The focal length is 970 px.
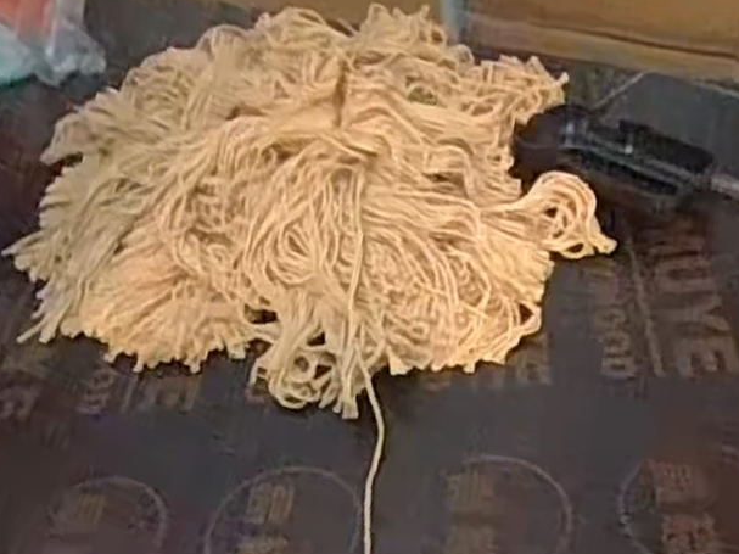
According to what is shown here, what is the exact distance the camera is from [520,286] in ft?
1.520

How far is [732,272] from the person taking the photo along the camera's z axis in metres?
0.464

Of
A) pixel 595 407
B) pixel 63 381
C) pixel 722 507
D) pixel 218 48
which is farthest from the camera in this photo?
pixel 218 48

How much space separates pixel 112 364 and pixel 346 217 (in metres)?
0.135

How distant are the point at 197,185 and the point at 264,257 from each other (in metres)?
0.062

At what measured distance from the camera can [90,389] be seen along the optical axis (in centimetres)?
46.9

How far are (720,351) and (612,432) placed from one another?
6.7 cm

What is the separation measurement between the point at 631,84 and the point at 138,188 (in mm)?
301

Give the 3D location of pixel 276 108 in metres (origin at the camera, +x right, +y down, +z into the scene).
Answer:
(-0.049, -0.090, 0.518)

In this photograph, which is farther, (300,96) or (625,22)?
(625,22)

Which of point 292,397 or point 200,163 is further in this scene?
point 200,163

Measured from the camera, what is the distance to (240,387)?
455 millimetres

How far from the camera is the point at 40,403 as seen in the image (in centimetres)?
46.7

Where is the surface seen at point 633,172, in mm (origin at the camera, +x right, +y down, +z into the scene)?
(145, -58, 527)

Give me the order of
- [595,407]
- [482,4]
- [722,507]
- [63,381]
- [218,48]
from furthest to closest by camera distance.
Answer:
1. [482,4]
2. [218,48]
3. [63,381]
4. [595,407]
5. [722,507]

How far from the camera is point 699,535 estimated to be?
356 millimetres

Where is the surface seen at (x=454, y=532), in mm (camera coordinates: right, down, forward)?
(33, 99, 372)

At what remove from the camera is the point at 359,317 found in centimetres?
43.6

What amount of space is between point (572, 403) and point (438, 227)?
0.361ft

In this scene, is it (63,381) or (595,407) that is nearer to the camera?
(595,407)

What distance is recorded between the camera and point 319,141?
505 mm

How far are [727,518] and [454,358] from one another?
138 mm

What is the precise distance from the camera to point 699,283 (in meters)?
0.461
